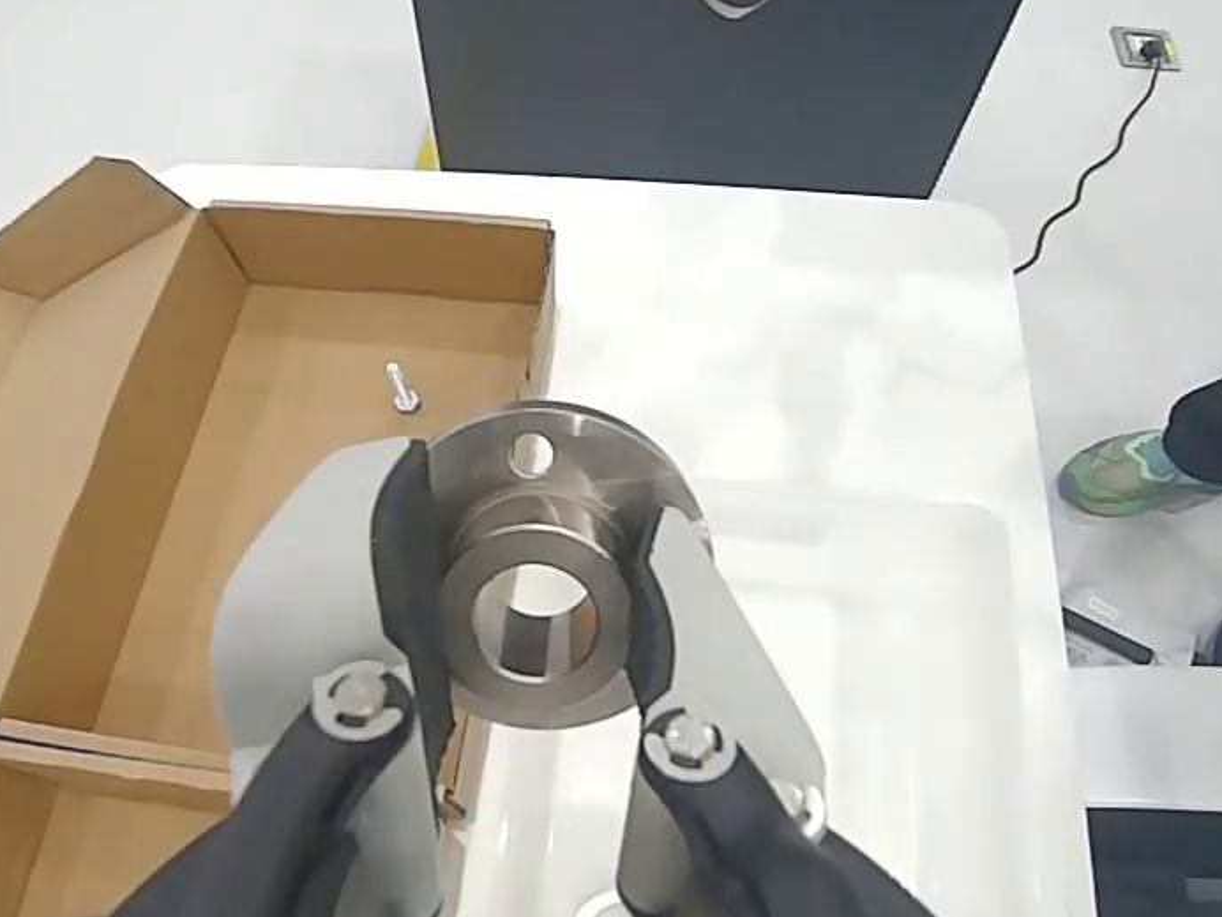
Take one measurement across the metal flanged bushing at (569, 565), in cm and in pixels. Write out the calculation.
Actual span ≈ 5.2 cm
Endpoints: (559, 404), (579, 725)
Span in pixels = √((579 - 559)² + (725 - 404)²) = 322 px
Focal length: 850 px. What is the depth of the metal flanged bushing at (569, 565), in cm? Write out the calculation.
Depth = focal length · actual span / span in pixels = 850 · 5.2 / 322 = 13.7 cm
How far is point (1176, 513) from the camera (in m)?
1.203
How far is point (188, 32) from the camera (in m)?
1.770
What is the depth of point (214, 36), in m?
1.763
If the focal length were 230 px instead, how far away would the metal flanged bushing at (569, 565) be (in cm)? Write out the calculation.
Depth = focal length · actual span / span in pixels = 230 · 5.2 / 322 = 3.7 cm
